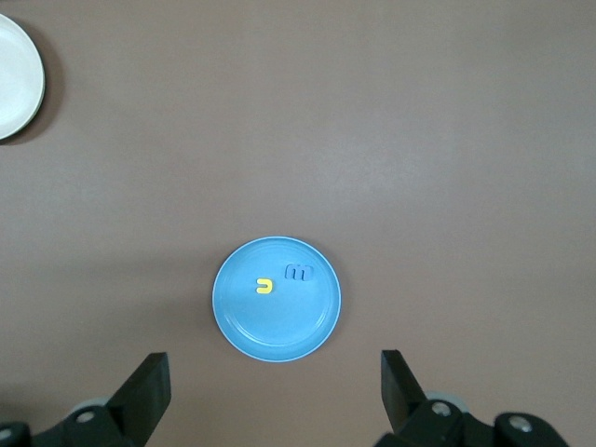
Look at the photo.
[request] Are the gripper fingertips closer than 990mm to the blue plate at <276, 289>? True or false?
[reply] true
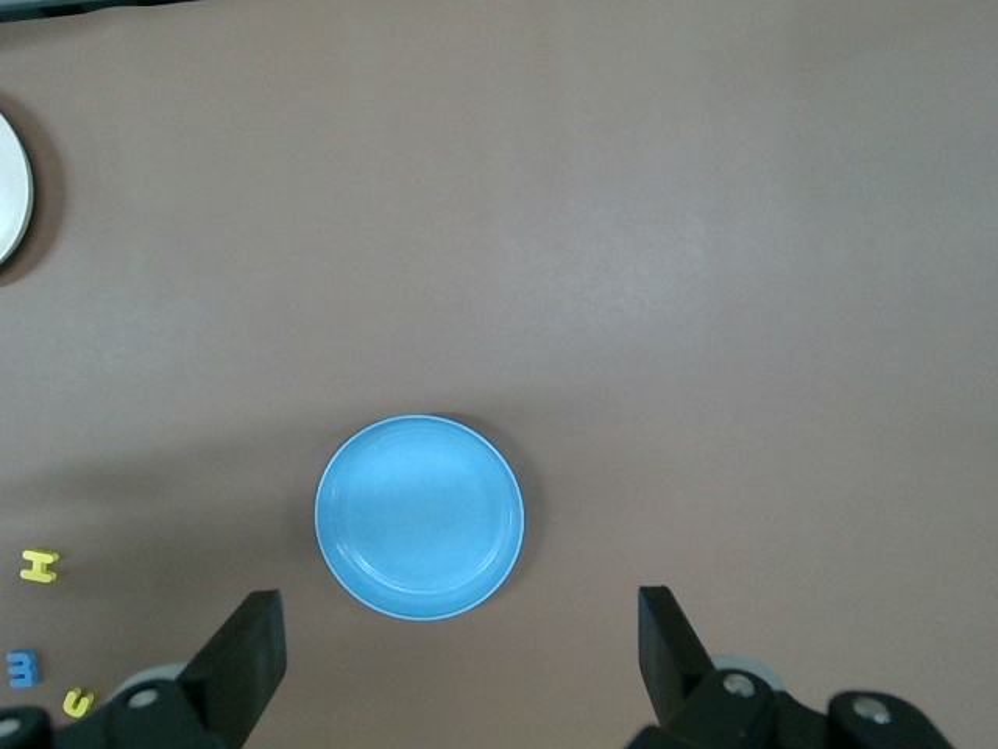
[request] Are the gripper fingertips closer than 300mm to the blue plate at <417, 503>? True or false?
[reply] false
